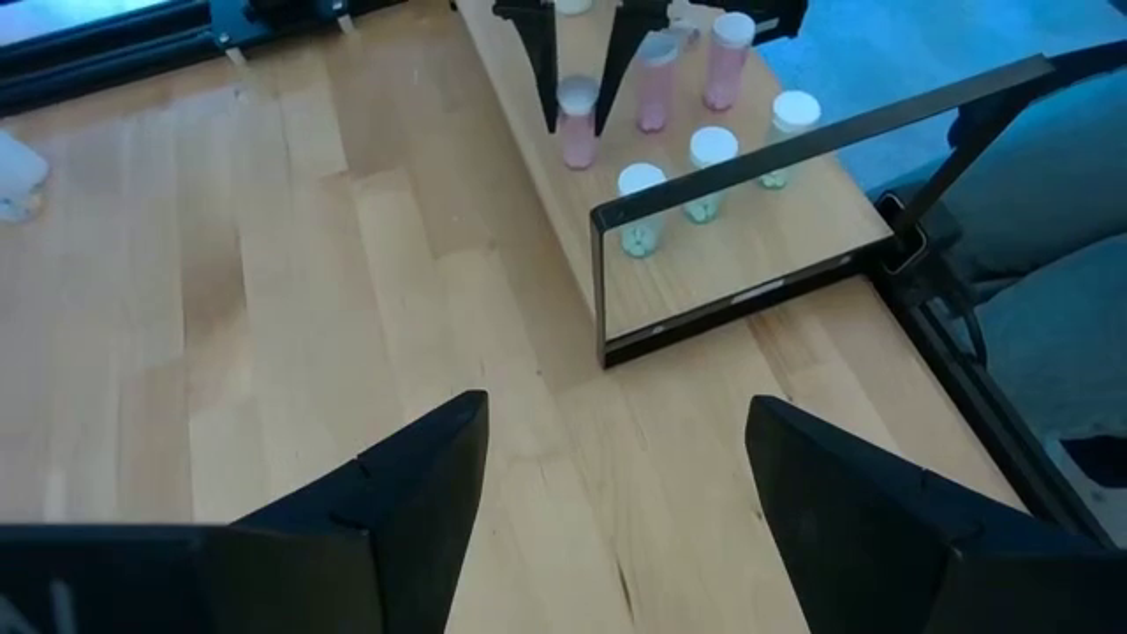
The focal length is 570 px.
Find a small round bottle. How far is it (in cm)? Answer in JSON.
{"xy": [659, 50], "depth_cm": 35.7}
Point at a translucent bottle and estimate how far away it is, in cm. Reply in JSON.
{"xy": [796, 108], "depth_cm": 32.6}
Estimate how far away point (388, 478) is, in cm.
7.0
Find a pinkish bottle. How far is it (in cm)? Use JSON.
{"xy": [576, 94], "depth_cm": 34.3}
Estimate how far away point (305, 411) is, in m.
0.38
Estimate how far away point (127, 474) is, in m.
0.37
